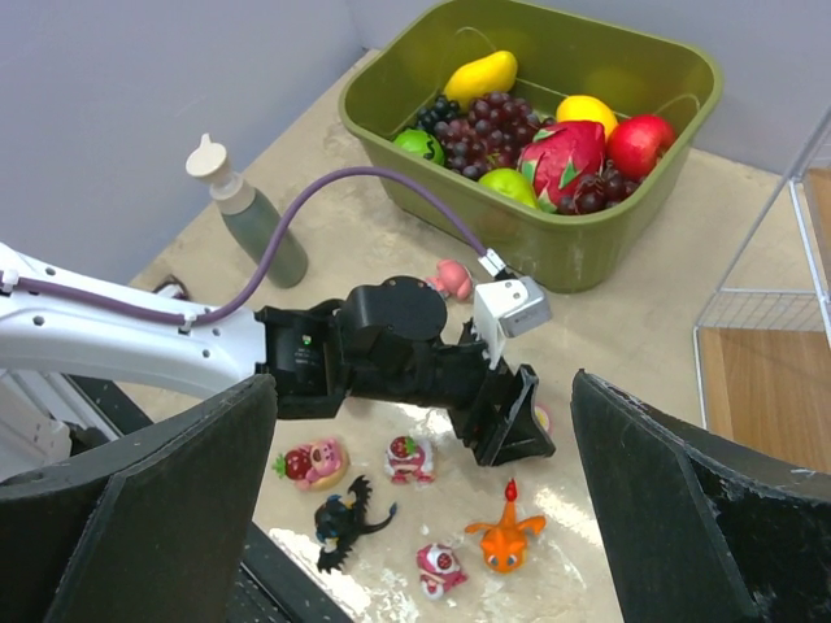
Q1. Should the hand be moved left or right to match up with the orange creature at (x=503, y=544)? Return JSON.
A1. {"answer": "right"}

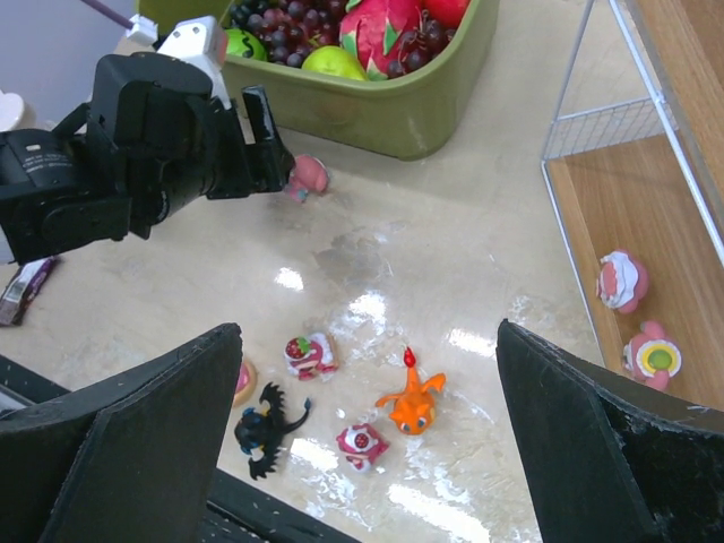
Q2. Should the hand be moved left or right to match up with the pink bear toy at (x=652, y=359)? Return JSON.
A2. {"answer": "right"}

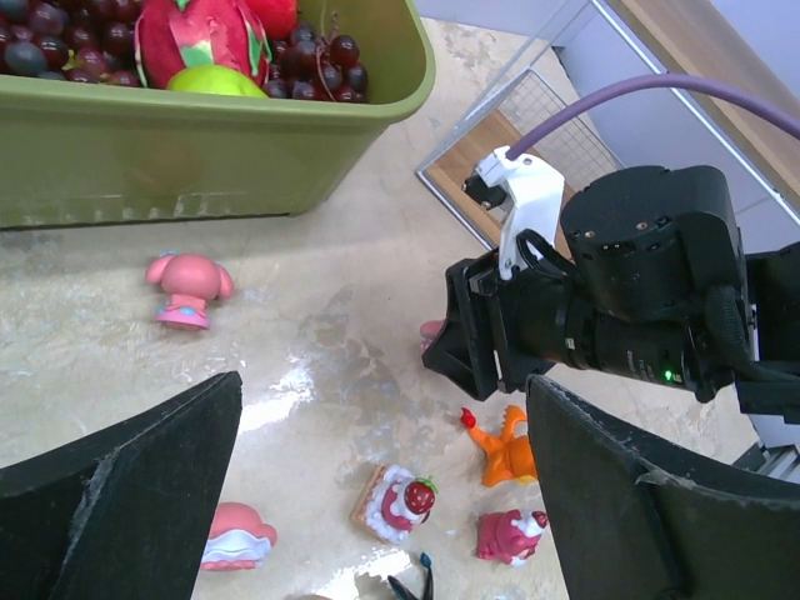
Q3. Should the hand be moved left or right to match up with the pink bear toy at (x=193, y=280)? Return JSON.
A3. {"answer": "left"}

